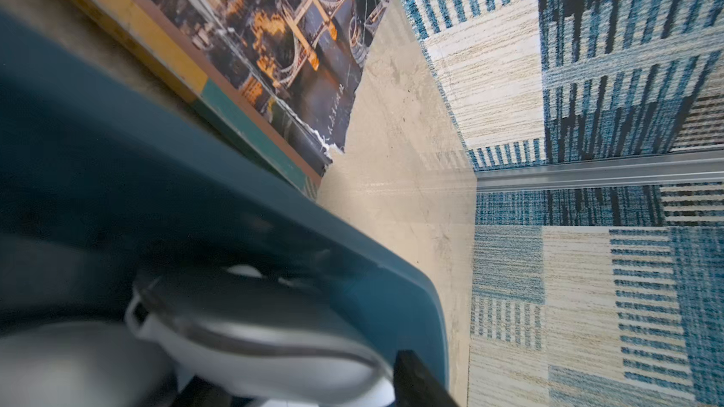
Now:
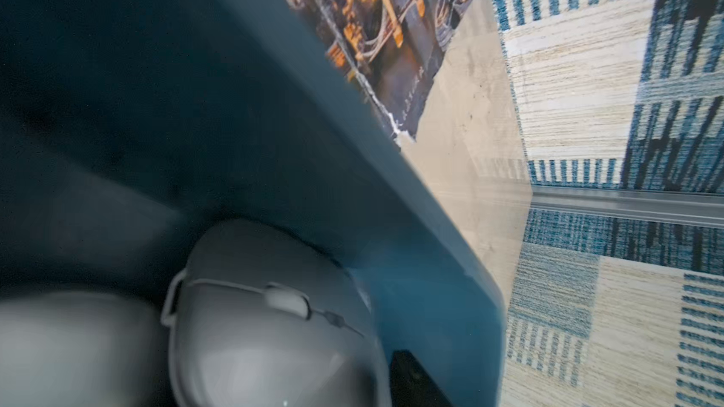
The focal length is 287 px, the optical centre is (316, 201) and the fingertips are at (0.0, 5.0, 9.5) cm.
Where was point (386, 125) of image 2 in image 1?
[314, 141]
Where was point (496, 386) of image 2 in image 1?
[444, 363]
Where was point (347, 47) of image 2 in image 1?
[263, 77]
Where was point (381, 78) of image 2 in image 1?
[301, 101]
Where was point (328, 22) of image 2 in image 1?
[240, 58]
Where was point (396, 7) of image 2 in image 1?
[307, 35]
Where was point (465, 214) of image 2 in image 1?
[414, 209]
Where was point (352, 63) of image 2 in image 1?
[270, 91]
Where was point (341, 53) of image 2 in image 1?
[258, 84]
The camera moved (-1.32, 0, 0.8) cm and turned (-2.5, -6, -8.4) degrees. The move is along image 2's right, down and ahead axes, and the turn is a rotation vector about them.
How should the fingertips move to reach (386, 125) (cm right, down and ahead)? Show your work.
Same point in image 1: (314, 141)
Lens distortion: small
With the camera's turn undone = (314, 141) rotated by (2.5, 6, 8.4) degrees = (354, 130)
Parallax in x = 354 − 386 = -32 px
Pixels from centre = 354 − 316 = 38 px
Depth = (focal length × move right − pixels from centre × move ahead) / parallax = (287 × (-1.32) − 38 × 0.8) / (-32) = (-378.84 − 30.4) / (-32) = -409.24 / (-32) = 12.8 cm
Right of the camera ≈ 3.2 cm
Down from the camera ≈ -3.2 cm
Offset = (right, down, depth) − fingertips = (3.2, -3.2, 12.8) − (0.0, 5.0, 9.5) = (3.2, -8.2, 3.3) cm
Between the fingers? no
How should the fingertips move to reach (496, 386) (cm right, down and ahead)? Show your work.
Same point in image 1: (444, 363)
Lens distortion: small
With the camera's turn undone = (444, 363) rotated by (2.5, 6, 8.4) degrees = (453, 374)
Parallax in x = 453 − 496 = -43 px
Pixels from centre = 453 − 316 = 137 px
Depth = (focal length × move right − pixels from centre × move ahead) / parallax = (287 × (-1.32) − 137 × 0.8) / (-43) = (-378.84 − 109.6) / (-43) = -488.44 / (-43) = 11.4 cm
Right of the camera ≈ 7.2 cm
Down from the camera ≈ 6.9 cm
Offset = (right, down, depth) − fingertips = (7.2, 6.9, 11.4) − (0.0, 5.0, 9.5) = (7.2, 1.9, 1.9) cm
Between the fingers? no
